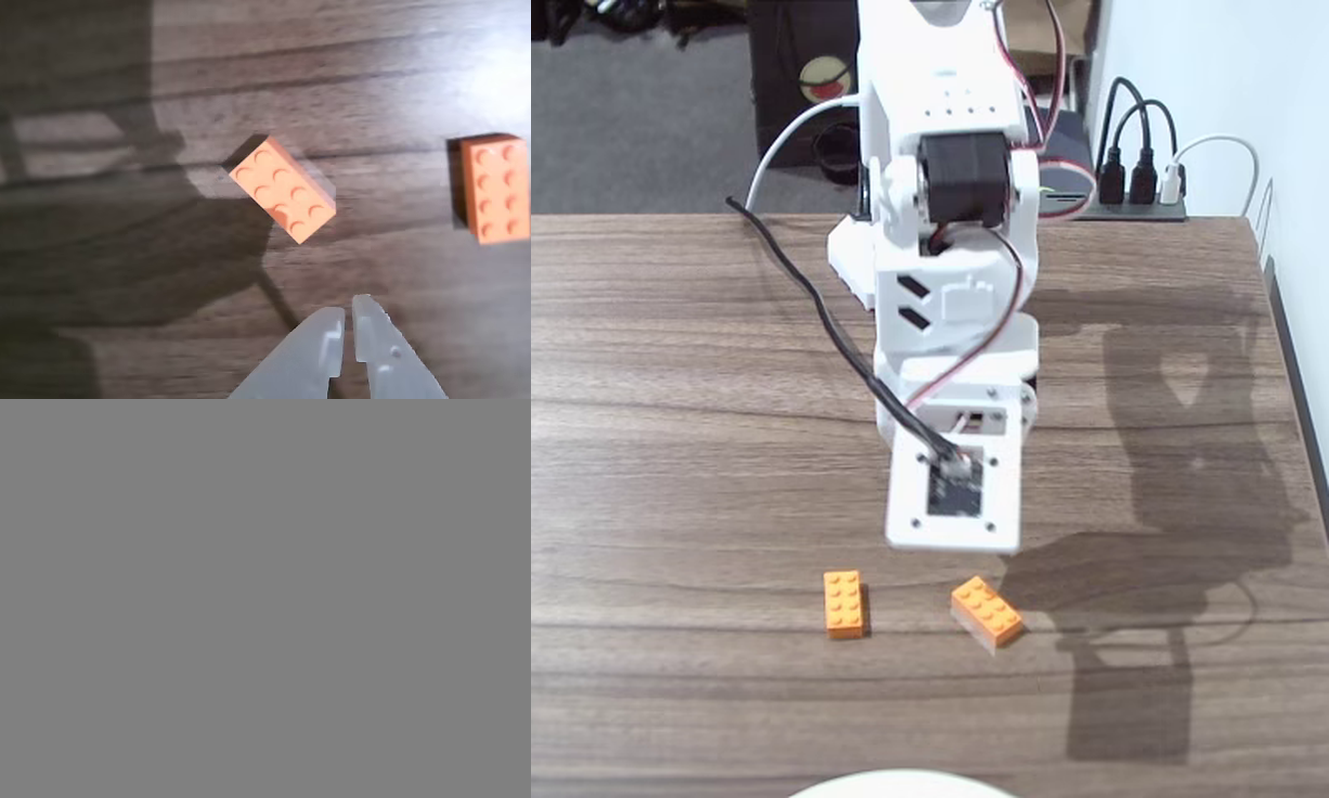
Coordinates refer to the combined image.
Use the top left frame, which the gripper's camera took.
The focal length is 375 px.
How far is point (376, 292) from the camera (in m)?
0.14
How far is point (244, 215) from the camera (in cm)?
12.8
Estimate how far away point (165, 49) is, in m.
0.12
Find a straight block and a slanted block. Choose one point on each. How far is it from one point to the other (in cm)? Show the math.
Straight block: at (494, 187), depth ~ 11.3 cm
Slanted block: at (282, 189), depth ~ 11.5 cm
Offset in the image plane ~ 6.4 cm
Depth offset = 11.5 - 11.3 = 0.2 cm
Distance = sqrt(offset in the image plane**2 + depth offset**2) = sqrt(6.4**2 + 0.2**2) = 6.4 cm
